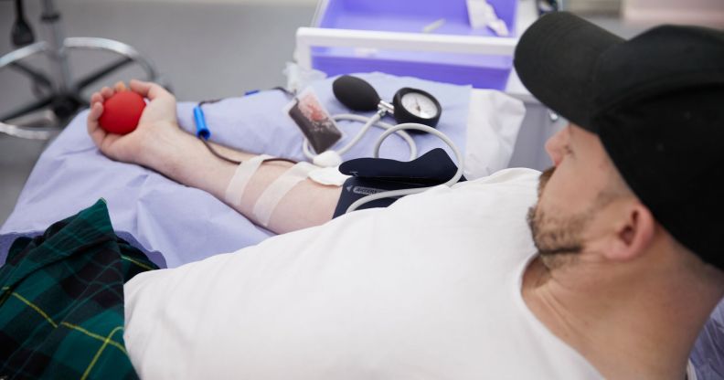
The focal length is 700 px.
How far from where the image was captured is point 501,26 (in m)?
1.83

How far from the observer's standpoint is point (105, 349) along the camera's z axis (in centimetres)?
86

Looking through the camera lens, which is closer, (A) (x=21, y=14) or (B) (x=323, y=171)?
(B) (x=323, y=171)

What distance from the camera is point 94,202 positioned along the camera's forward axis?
123 cm

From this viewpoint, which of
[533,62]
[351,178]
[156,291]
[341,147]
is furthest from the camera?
[341,147]

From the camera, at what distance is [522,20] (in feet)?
6.12

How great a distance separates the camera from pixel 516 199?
919 mm

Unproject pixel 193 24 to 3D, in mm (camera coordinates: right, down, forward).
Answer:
(-685, -674, 2826)

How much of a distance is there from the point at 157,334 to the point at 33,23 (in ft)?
7.68

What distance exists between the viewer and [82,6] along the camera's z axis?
292 cm

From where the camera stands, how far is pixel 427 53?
5.70 feet

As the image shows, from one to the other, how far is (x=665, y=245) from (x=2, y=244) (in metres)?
1.05

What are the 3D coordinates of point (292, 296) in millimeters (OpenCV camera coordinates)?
(-85, 129, 841)

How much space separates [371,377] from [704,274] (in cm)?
37

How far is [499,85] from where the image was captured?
65.5 inches

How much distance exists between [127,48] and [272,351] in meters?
1.92

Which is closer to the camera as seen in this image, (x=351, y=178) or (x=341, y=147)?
(x=351, y=178)

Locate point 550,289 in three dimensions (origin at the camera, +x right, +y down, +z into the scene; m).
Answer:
(0.22, 0.11, 0.80)

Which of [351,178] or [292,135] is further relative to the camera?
[292,135]

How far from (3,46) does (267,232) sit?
77.7 inches

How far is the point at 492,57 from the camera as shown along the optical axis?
65.2 inches

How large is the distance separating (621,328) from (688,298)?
0.08 m

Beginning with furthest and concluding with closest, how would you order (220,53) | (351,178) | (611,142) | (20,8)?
(220,53), (20,8), (351,178), (611,142)
